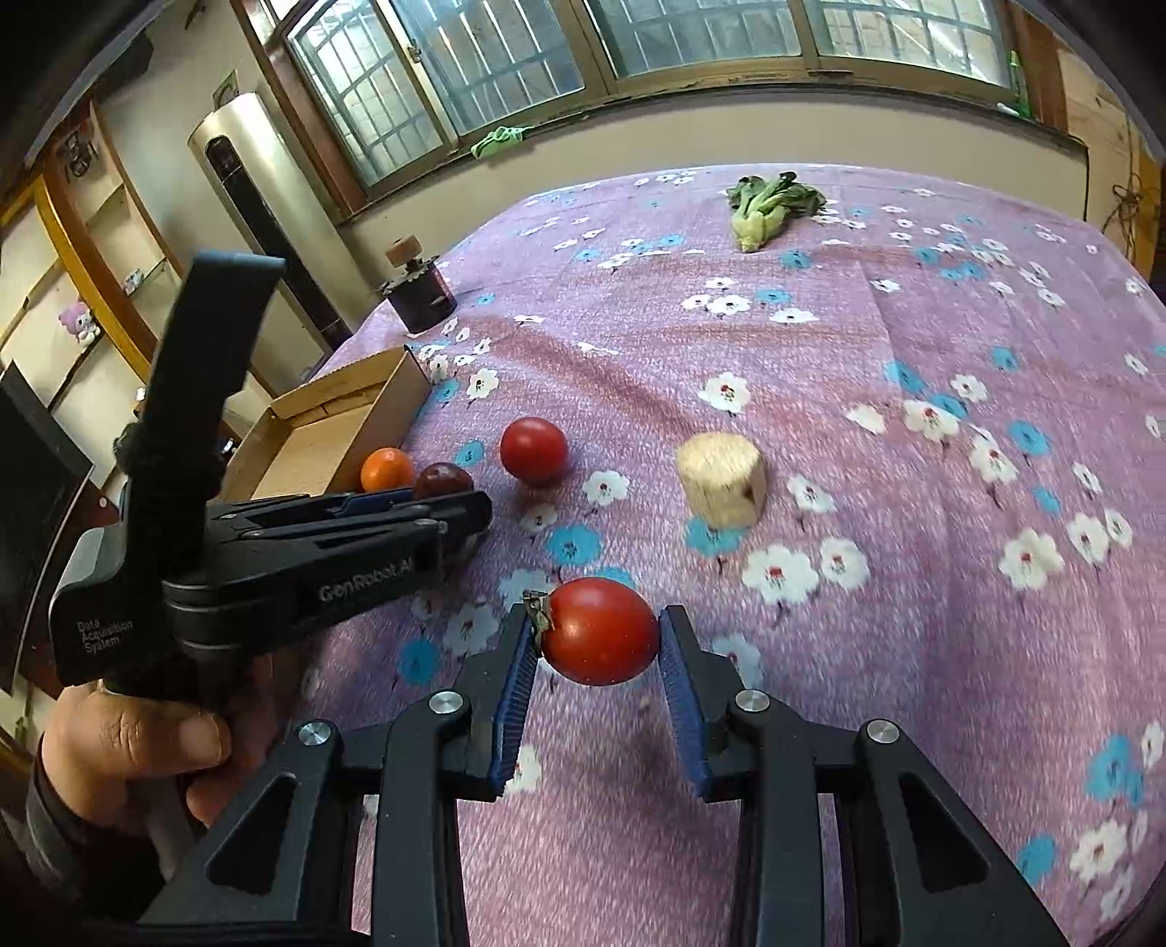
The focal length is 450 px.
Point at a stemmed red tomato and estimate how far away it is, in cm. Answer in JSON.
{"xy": [600, 632], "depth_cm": 10.9}
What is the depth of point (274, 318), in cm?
160.5
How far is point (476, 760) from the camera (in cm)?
6.8
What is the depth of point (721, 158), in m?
0.915
